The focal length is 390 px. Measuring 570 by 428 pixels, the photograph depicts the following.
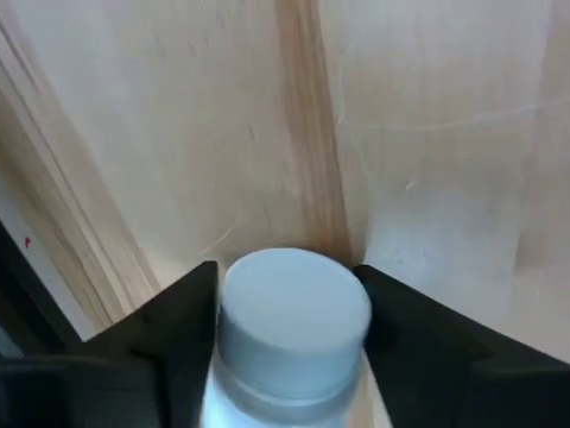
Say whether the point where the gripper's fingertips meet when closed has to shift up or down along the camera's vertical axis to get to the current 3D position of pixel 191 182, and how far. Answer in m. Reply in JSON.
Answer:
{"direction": "up", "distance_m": 0.028}

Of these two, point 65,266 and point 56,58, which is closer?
point 56,58

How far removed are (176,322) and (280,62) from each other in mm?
59

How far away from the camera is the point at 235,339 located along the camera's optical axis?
0.275 feet

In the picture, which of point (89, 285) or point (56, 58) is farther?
point (89, 285)

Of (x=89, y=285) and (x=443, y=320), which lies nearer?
(x=443, y=320)

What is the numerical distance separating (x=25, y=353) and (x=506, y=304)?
0.152 meters

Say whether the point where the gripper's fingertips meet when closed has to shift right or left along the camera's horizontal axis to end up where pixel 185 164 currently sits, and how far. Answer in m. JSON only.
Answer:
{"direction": "left", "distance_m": 0.028}

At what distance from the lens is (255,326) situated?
0.082 metres

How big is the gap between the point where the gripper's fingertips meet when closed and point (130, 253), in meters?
0.050

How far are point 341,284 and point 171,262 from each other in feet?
0.173

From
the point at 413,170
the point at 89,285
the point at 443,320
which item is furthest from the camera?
the point at 89,285

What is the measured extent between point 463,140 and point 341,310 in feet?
0.162

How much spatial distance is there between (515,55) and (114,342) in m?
0.096

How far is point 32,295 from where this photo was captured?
116mm

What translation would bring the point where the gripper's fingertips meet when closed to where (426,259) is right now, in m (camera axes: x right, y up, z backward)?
(0.038, 0.007, -0.003)

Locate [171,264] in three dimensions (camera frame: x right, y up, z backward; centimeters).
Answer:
(-3.5, -1.6, -11.6)

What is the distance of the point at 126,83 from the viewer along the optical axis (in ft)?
0.288

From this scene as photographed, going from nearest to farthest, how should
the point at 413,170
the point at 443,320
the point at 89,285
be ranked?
the point at 443,320
the point at 413,170
the point at 89,285

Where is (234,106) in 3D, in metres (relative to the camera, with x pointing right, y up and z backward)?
(-0.012, 0.025, -0.090)

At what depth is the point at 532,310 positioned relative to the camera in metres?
0.122

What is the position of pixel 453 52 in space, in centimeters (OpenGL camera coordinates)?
(3.5, 3.4, -8.4)

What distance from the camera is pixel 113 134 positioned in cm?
9.4

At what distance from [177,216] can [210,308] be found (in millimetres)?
31

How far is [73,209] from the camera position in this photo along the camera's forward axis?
10.5cm

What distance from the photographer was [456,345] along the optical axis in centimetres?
6.6

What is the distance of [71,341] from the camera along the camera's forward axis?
0.128m
